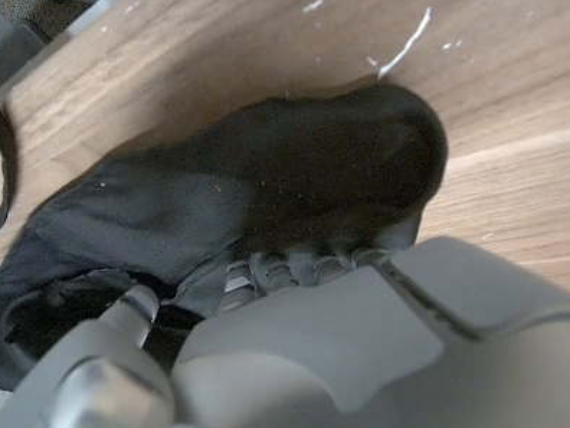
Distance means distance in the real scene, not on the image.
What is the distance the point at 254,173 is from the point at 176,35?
0.166 feet

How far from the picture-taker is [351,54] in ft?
0.347

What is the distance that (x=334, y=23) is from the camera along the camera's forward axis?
0.098m

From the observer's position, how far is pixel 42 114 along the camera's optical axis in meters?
0.124

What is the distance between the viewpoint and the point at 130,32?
9.7 centimetres

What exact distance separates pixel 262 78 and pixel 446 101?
6.4 centimetres

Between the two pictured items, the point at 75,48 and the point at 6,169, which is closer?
the point at 75,48

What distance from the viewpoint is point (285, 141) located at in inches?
4.44

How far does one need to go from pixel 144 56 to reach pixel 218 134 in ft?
0.115

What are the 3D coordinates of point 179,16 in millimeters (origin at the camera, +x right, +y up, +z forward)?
(-33, 56, 94)

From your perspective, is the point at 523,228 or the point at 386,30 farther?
the point at 523,228

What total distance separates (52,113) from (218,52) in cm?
8.0

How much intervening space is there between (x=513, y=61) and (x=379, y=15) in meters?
0.045

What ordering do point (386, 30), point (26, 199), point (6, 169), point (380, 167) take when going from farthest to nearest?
point (26, 199)
point (6, 169)
point (380, 167)
point (386, 30)

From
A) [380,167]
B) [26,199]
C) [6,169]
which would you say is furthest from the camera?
[26,199]

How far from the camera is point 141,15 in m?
0.093

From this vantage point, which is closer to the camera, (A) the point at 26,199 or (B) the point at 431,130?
(B) the point at 431,130

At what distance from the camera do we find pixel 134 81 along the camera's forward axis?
0.366 ft

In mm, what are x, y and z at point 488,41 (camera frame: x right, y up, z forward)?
(58, 47, 104)

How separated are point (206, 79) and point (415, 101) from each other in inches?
2.81

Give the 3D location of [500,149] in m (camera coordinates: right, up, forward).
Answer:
(0.082, 0.023, 0.139)

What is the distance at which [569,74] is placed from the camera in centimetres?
11.3

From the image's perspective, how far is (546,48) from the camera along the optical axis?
10.6 centimetres
